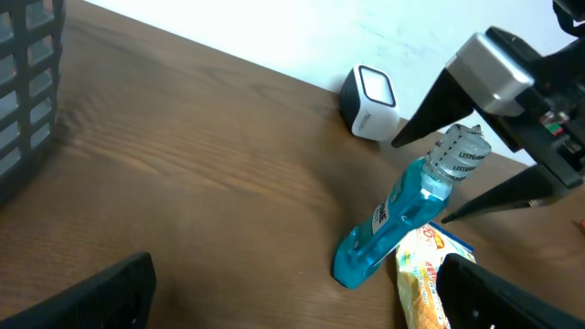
Input: How far forward of the tool tip is the tilted blue plastic mouthwash bottle at (391, 220), along the tool axis?
Output: Counting only the direction the gripper points, the tilted blue plastic mouthwash bottle at (391, 220) is ahead of the jaw tips by 12.3 cm.
Input: How far left or right should I steer the arm to line up with the tilted blue plastic mouthwash bottle at (391, 220)?
Output: Measured left/right from the fingertips, the tilted blue plastic mouthwash bottle at (391, 220) sits 7.9 cm to the right.
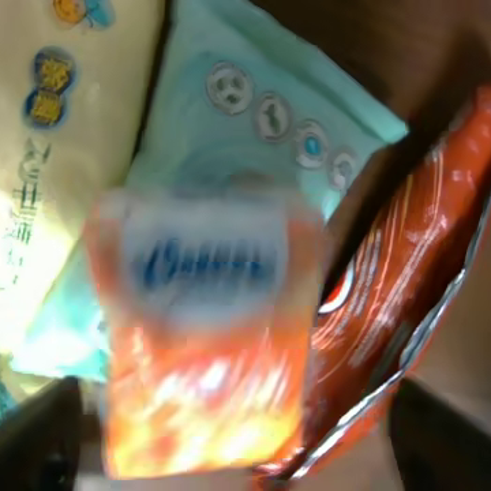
Input: How far forward of the tool tip is the blurred orange packet at (203, 341), along the tool axis?
Output: Counting only the direction the gripper points, the blurred orange packet at (203, 341) is ahead of the jaw tips by 0.8 cm.
Input: How far left or right should I steer the arm to line up with the snack bags at (12, 205)?
Output: Measured left/right from the fingertips, the snack bags at (12, 205) sits 5.5 cm to the left.
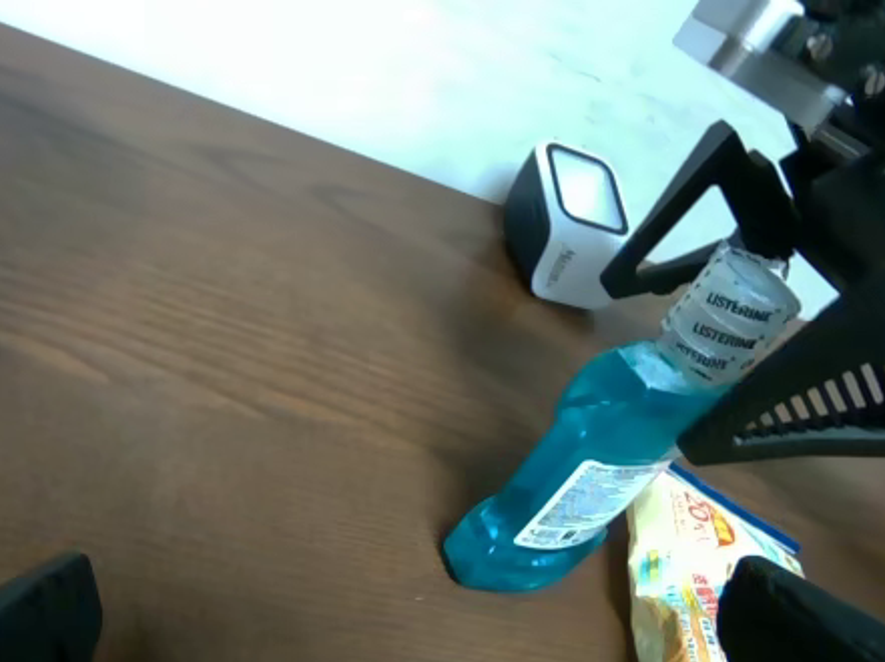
Input: How far forward of the tool tip is the bottle at (603, 466), along the tool axis?
Output: Counting only the direction the gripper points, the bottle at (603, 466) is ahead of the jaw tips by 12.2 cm.
Input: How far left or right should I steer the arm to line up with the bottle at (603, 466)?
Output: Measured left/right from the fingertips, the bottle at (603, 466) sits 7.1 cm to the right.
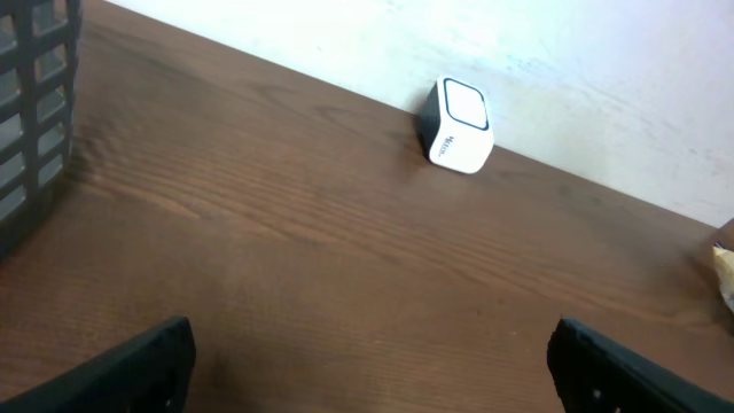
Input: How far forward of the tool tip is the scanner, along the tool axis?
Output: Counting only the direction the gripper points, the scanner is ahead of the jaw tips by 42.5 cm.
Input: How far left or right should I steer the arm to line up with the scanner?
Output: Measured left/right from the fingertips, the scanner sits 12.2 cm to the right.
